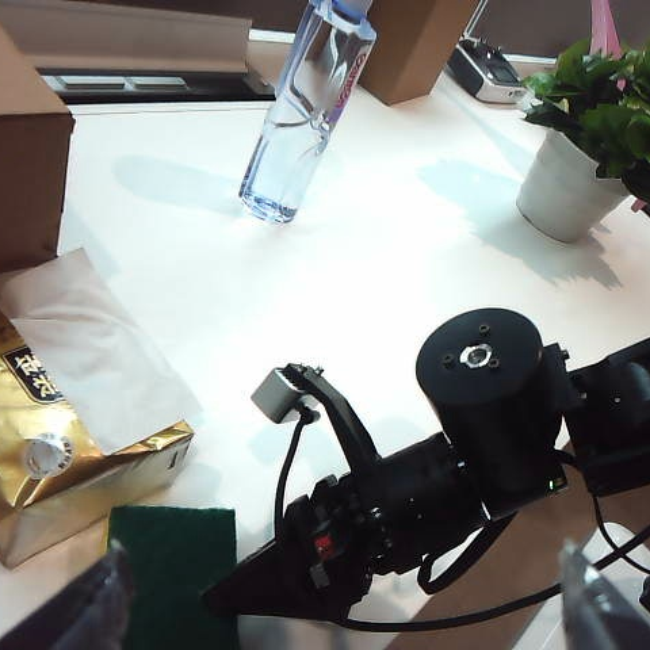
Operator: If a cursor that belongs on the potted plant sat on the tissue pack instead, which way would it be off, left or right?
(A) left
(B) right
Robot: (A)
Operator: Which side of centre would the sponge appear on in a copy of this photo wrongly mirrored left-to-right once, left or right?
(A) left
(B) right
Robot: (B)
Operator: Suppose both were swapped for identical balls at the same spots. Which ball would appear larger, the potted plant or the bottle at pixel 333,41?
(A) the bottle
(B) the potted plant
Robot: (A)
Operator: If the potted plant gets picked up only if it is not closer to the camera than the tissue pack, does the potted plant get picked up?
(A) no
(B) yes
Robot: (B)
